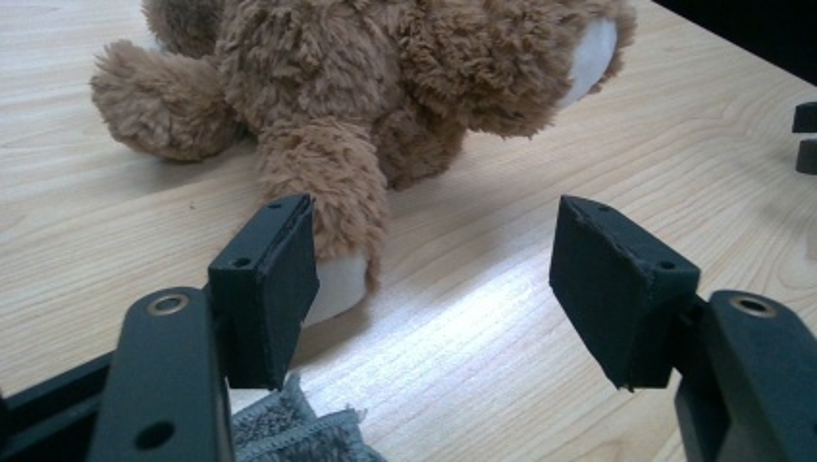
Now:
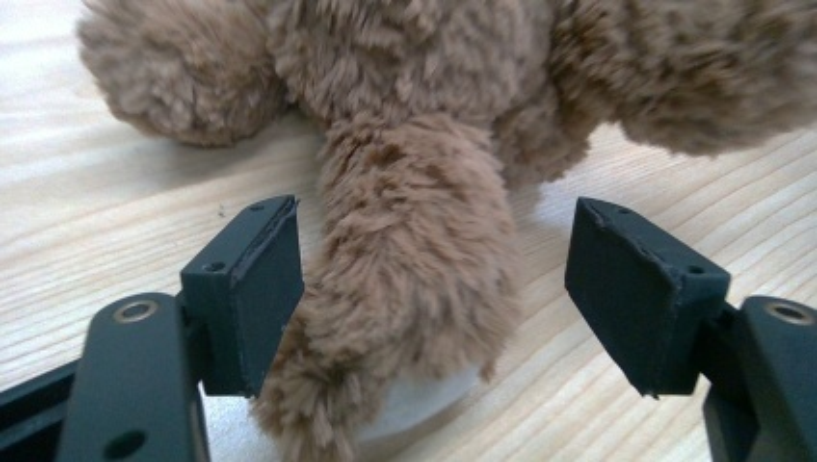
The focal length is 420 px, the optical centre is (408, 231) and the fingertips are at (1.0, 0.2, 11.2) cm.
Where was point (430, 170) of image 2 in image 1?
[318, 149]
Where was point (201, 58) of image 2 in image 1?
[175, 96]
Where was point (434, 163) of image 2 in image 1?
[321, 144]
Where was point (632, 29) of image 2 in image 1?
[441, 55]
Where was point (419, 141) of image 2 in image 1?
[312, 132]
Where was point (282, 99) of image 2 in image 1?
[235, 124]
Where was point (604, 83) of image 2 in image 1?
[432, 89]
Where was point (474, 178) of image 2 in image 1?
[348, 151]
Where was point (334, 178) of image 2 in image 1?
[262, 163]
